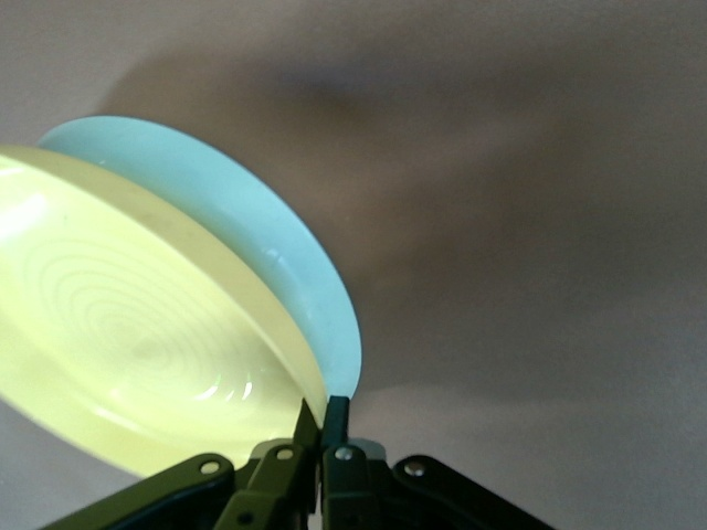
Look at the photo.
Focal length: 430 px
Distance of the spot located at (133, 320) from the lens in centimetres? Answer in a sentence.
The spot located at (133, 320) sits 17.0 cm from the camera.
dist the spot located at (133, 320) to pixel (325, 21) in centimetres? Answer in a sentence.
The segment joining the spot located at (133, 320) and pixel (325, 21) has a length of 13.1 cm.
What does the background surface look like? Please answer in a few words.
A plain greyish surface with shadows.
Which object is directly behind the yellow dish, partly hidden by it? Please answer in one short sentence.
A light-blue dish is directly behind the yellow dish.
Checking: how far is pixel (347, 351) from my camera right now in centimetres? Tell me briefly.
The camera sees pixel (347, 351) at a depth of 17.8 cm.
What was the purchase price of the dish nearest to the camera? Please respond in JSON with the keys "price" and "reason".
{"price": null, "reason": "The price cannot be determined from the photo."}
